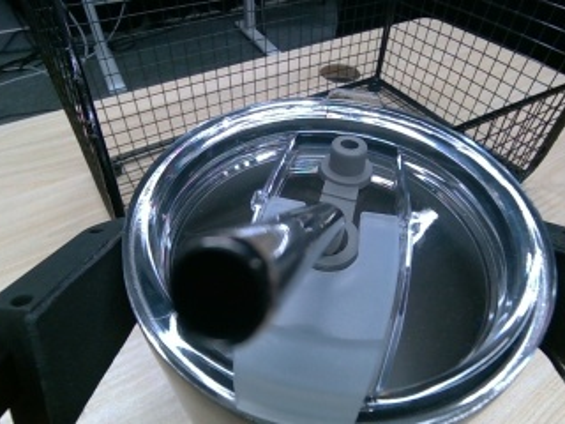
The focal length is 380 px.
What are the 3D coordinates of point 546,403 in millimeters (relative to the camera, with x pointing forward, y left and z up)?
(206, -146, -106)

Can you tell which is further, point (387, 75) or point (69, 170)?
point (387, 75)

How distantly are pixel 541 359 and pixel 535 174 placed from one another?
190 mm

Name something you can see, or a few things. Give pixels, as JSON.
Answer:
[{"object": "clear plastic lid", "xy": [341, 285]}, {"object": "grey rubber stopper", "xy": [345, 163]}, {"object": "metal straw", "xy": [260, 257]}]

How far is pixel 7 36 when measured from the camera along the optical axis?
1.88 metres

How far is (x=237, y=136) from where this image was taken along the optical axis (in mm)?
112

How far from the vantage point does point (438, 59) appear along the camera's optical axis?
0.51m

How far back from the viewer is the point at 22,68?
5.838ft

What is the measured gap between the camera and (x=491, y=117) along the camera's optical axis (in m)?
0.22

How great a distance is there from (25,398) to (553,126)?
1.165ft

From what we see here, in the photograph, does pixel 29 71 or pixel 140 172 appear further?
pixel 29 71

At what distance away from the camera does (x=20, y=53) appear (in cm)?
187.8

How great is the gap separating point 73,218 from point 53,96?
1616 millimetres

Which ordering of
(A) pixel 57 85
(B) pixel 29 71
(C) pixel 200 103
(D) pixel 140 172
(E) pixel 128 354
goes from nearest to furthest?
(E) pixel 128 354, (A) pixel 57 85, (D) pixel 140 172, (C) pixel 200 103, (B) pixel 29 71

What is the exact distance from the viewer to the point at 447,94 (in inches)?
17.51

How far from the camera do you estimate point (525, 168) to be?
330mm

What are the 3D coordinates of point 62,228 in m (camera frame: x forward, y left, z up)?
(0.291, 0.165, -0.013)

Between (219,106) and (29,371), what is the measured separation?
38.1 centimetres
